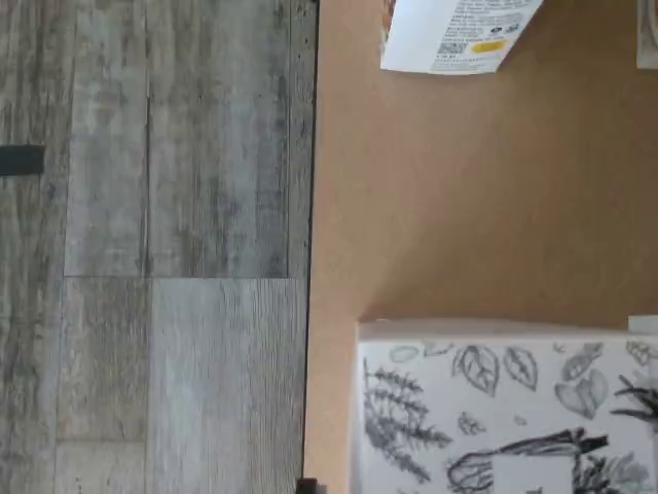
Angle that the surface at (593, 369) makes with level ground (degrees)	7 deg
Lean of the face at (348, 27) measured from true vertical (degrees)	90 deg
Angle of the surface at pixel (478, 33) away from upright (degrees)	0 deg
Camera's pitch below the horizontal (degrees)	84 deg
